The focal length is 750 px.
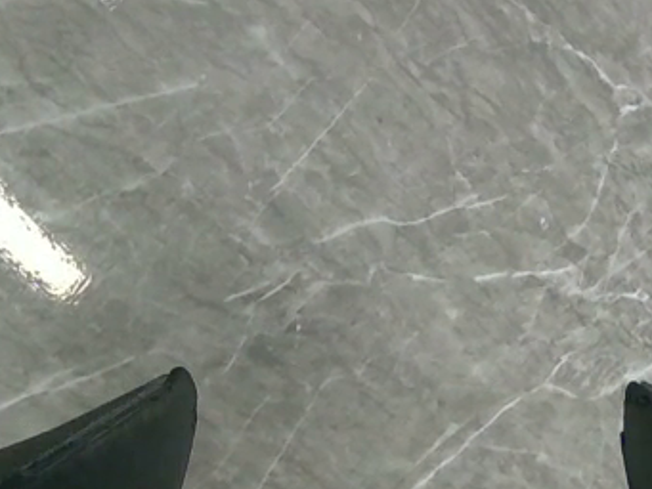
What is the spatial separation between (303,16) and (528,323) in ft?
0.717

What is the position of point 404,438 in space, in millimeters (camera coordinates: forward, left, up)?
(399, -42, -105)

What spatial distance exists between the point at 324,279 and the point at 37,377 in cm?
13.9

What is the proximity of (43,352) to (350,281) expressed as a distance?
5.87 inches

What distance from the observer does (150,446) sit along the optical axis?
132mm

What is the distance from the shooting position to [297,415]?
0.374m

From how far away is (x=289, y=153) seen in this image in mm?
388

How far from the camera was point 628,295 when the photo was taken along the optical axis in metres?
0.490

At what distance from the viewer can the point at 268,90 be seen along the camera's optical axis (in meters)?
0.386

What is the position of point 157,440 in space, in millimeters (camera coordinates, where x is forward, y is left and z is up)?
(134, 29, -35)

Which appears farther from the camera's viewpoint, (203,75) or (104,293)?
(203,75)

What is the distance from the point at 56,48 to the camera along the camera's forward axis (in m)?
0.344

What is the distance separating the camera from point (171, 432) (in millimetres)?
141

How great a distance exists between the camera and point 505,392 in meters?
0.433

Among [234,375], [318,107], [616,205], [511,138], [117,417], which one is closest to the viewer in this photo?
[117,417]

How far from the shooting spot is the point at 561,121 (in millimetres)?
476

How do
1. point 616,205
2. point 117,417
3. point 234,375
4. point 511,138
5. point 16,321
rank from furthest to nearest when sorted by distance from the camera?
point 616,205, point 511,138, point 234,375, point 16,321, point 117,417

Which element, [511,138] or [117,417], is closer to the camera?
[117,417]

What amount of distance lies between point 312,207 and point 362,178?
34 millimetres

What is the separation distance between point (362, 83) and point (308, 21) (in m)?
0.041

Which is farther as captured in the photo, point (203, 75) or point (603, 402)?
point (603, 402)

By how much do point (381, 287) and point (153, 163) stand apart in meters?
0.130

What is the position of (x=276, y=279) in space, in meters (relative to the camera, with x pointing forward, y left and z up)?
(0.377, 0.024, -0.018)
